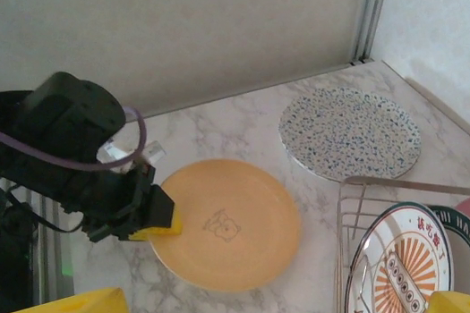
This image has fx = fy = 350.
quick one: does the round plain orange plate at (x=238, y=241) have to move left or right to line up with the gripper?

right

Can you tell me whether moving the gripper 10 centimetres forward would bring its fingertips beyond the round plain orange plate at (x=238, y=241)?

Nope.

